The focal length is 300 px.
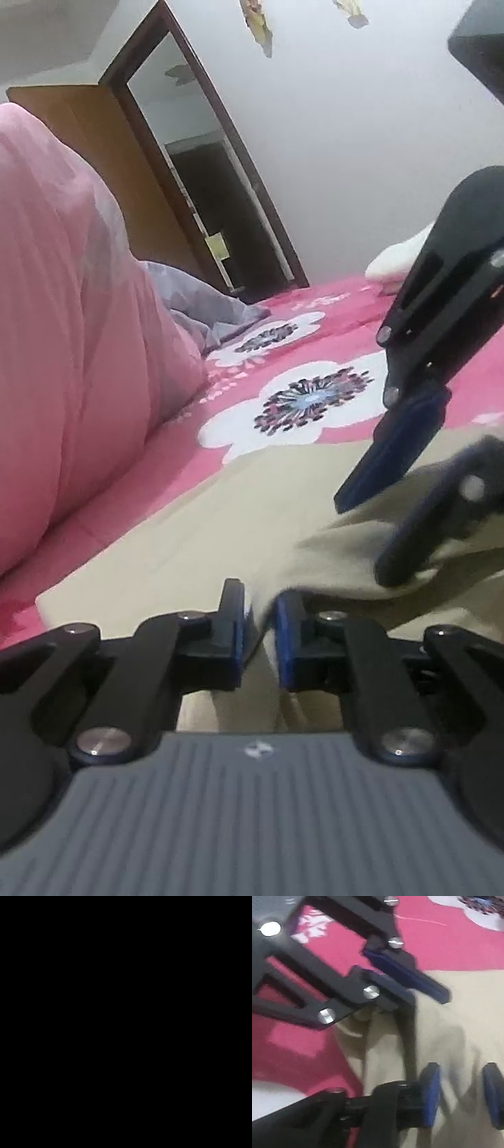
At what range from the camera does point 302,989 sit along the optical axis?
0.142m

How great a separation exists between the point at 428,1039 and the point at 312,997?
0.209 feet

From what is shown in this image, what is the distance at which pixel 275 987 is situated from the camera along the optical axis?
5.51 inches

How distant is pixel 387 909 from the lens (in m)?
0.168

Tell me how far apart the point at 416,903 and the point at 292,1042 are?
1.073 ft

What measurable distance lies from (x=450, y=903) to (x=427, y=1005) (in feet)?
1.316

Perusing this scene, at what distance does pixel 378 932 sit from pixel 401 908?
0.994 ft

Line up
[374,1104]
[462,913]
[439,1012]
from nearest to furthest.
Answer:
[374,1104], [439,1012], [462,913]

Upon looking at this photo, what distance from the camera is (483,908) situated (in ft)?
1.728

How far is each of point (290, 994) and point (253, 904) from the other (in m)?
0.051

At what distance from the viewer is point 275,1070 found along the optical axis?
8.78 inches

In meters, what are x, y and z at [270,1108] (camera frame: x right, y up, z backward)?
(-0.078, -0.060, -0.201)

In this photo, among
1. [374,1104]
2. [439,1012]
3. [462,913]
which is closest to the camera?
[374,1104]

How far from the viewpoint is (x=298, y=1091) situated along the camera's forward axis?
0.704 feet

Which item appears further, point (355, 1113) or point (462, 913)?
point (462, 913)

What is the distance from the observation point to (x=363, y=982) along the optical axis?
0.513 feet

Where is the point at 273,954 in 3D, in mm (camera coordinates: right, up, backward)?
(-54, 32, -145)

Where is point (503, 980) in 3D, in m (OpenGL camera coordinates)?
(0.116, 0.039, -0.264)

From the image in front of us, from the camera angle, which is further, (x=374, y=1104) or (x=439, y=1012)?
(x=439, y=1012)

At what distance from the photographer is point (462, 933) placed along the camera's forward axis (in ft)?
1.413

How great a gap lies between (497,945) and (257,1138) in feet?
1.455

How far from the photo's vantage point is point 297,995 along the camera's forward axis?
0.462ft
